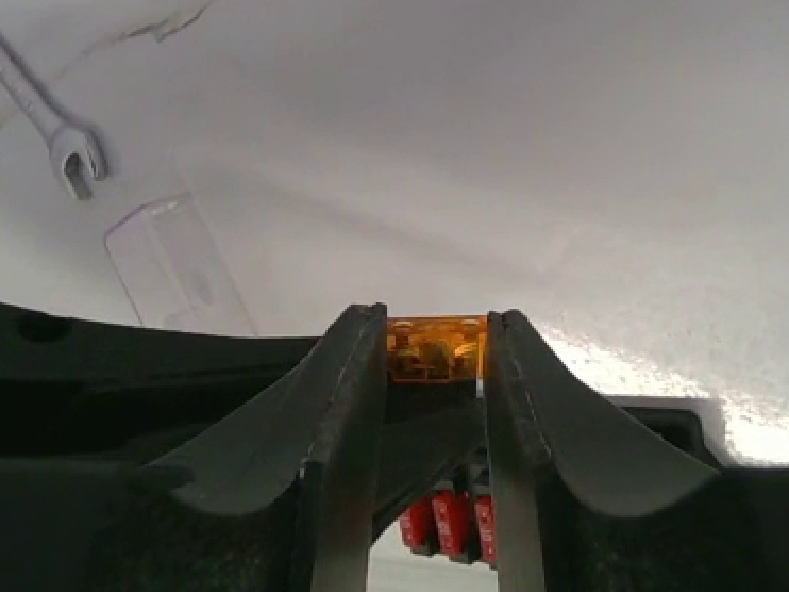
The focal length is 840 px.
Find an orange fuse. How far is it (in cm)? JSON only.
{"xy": [434, 350], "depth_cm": 14.1}
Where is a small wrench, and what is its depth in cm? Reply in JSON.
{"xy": [1, 62], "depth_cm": 38.7}
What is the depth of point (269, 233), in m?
0.320
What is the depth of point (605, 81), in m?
0.231
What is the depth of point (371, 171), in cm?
28.5
